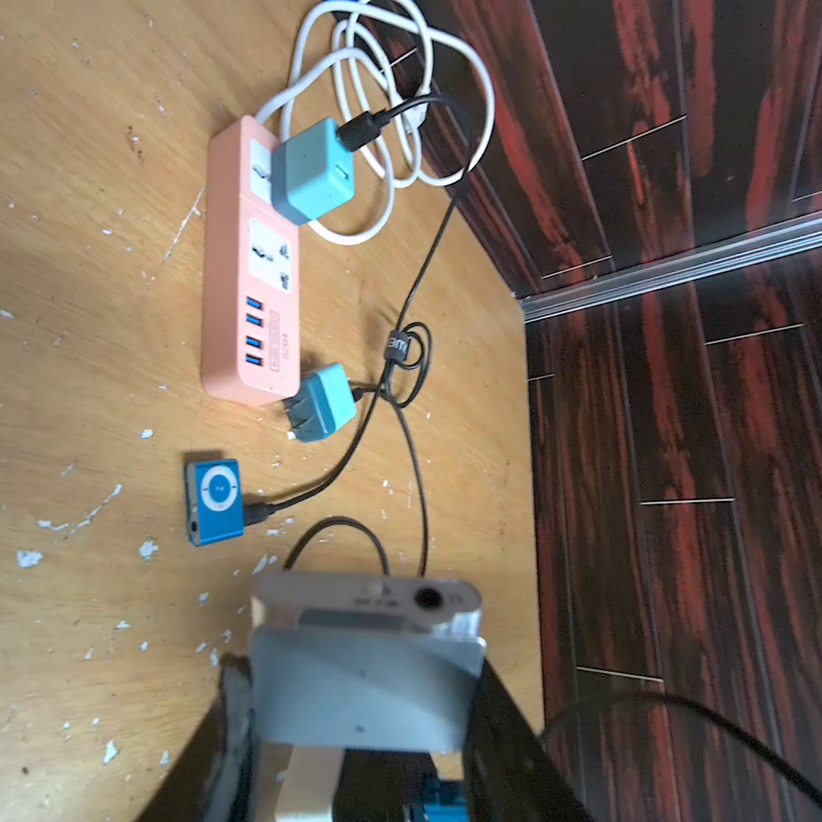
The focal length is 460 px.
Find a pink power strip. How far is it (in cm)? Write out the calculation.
Pixel: (252, 238)
Edge pixels: (205, 261), (297, 260)
Apparent size = √((297 - 205)² + (261 - 260)²) = 92 px
Actual size ≈ 5.6 cm
Distance from the camera = focal length · actual size / apparent size = 460 · 5.6 / 92 = 28.0 cm
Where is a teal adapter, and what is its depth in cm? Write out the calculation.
Pixel: (312, 158)
Edge pixels: (272, 195), (350, 152)
Apparent size = √((350 - 272)² + (195 - 152)²) = 89 px
Actual size ≈ 5.3 cm
Distance from the camera = focal length · actual size / apparent size = 460 · 5.3 / 89 = 27.4 cm
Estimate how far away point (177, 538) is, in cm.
23.7
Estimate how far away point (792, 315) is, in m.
0.658
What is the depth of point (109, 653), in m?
0.204
